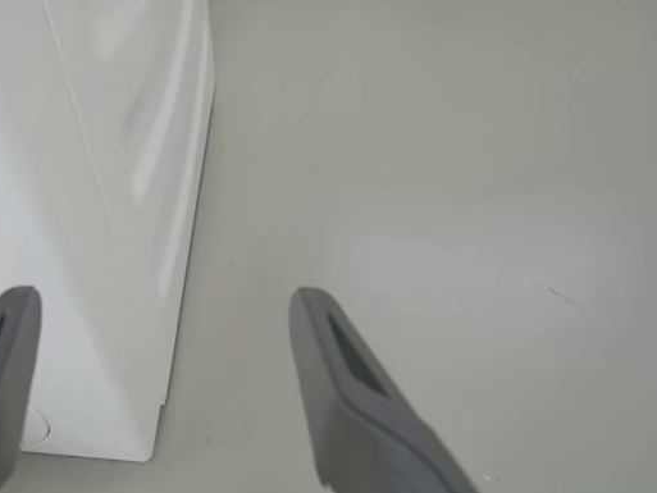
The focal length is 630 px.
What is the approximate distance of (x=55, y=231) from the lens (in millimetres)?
223

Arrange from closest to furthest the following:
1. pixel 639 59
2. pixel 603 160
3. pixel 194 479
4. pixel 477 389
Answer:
pixel 194 479 < pixel 477 389 < pixel 603 160 < pixel 639 59

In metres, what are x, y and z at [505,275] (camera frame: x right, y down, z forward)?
(0.131, 0.024, 0.549)

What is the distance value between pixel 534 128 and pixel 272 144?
0.803 feet

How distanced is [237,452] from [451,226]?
0.893ft

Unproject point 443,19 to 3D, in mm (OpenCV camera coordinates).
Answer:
(127, -265, 806)

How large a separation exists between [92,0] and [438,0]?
2.120 ft

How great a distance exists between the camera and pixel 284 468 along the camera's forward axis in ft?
1.402

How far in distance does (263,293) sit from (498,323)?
17.5 cm

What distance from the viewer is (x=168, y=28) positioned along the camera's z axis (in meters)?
0.426

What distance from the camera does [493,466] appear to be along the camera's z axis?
44.3cm

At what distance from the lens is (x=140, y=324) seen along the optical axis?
352 mm

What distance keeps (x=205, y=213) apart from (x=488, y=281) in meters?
0.240

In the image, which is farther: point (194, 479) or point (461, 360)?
point (461, 360)

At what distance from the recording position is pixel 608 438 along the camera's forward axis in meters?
0.463

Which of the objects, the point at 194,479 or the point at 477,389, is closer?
the point at 194,479

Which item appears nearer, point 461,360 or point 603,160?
point 461,360

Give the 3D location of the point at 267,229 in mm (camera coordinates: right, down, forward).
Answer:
(-56, -15, 570)

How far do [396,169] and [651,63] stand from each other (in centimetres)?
30.2

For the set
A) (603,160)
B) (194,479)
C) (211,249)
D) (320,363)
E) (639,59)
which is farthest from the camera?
(639,59)

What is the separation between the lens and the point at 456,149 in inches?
25.62

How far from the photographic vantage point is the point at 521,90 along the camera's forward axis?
0.711 metres

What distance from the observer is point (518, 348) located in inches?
19.82
